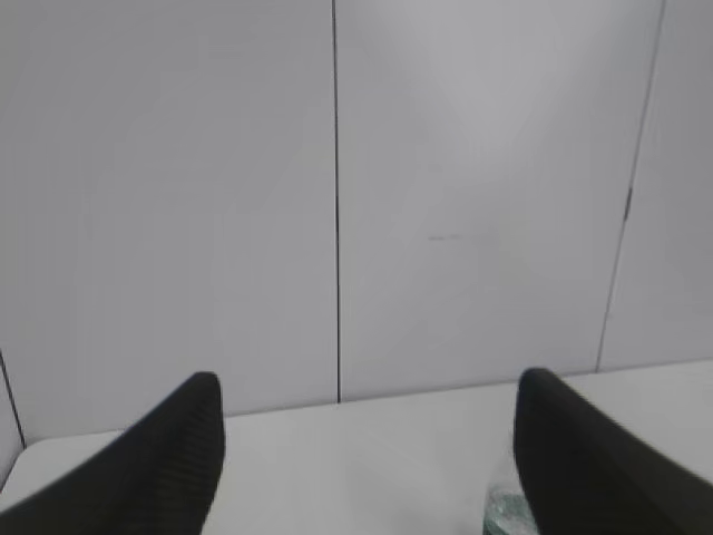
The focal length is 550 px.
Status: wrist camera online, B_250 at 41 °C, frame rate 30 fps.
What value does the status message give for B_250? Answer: B_250 is at 41 °C.
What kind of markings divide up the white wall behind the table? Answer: Thin dark upright lines
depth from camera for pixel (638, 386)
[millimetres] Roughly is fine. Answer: ~789 millimeters
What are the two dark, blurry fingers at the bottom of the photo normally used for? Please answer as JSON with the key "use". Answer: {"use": "gripping and picking up objects"}
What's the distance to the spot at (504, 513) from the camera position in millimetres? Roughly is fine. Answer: ~472 millimeters
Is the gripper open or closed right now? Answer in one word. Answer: Open
